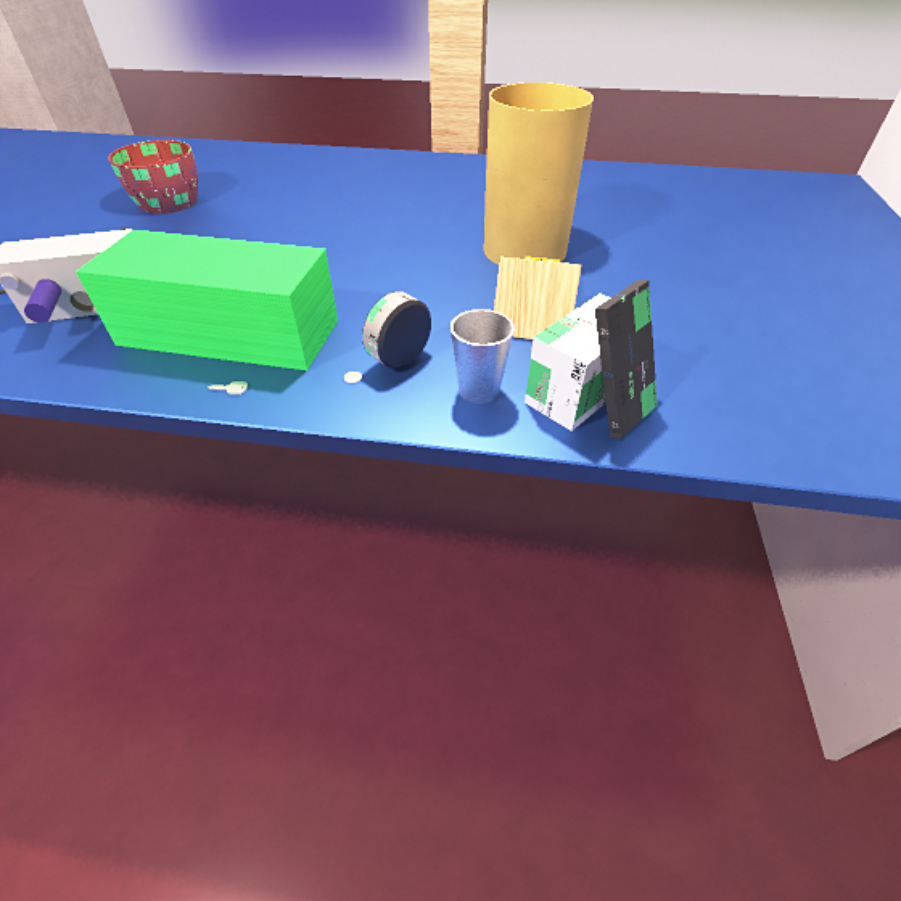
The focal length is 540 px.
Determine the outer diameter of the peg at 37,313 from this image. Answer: 26 mm
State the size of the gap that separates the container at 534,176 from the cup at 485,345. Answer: 257 mm
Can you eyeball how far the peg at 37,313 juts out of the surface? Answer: 61 mm
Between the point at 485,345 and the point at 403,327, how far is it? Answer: 119 mm
